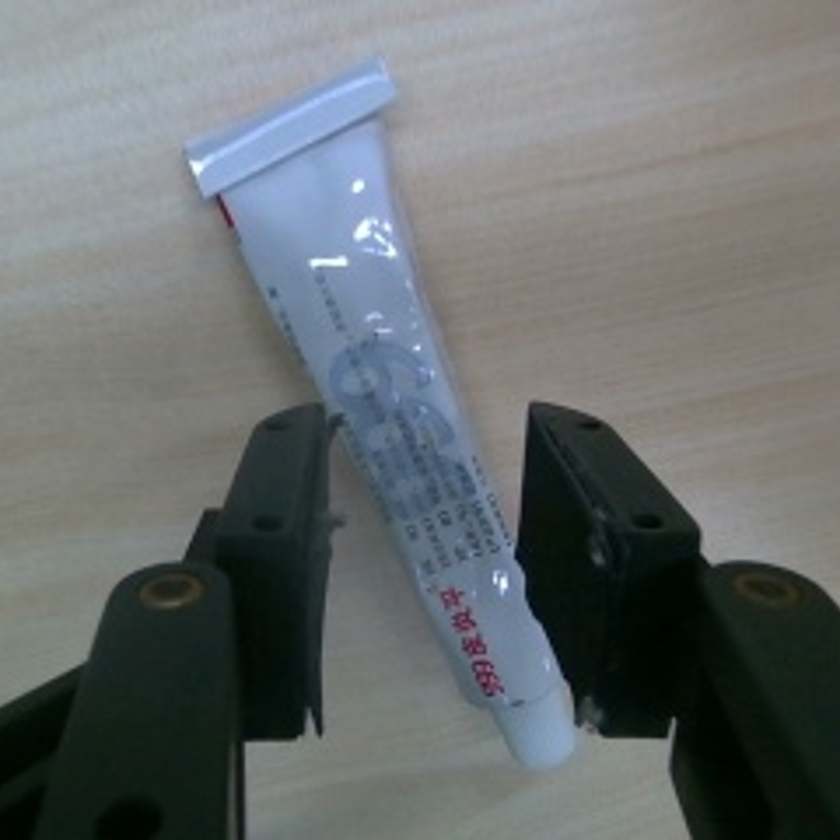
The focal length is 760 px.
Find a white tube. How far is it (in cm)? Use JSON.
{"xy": [295, 173], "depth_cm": 12.4}
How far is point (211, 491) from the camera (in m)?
0.14
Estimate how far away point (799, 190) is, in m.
0.14
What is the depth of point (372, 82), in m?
0.12
